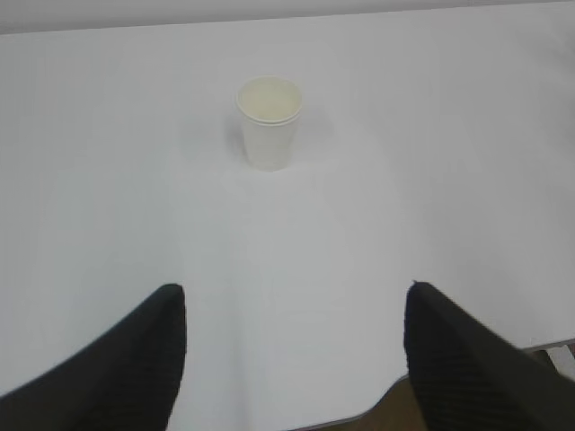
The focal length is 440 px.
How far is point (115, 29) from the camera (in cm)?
67.1
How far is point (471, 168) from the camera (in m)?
0.527
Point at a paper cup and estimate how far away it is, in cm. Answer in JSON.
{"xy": [268, 101], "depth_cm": 49.7}
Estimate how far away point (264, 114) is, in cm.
50.1
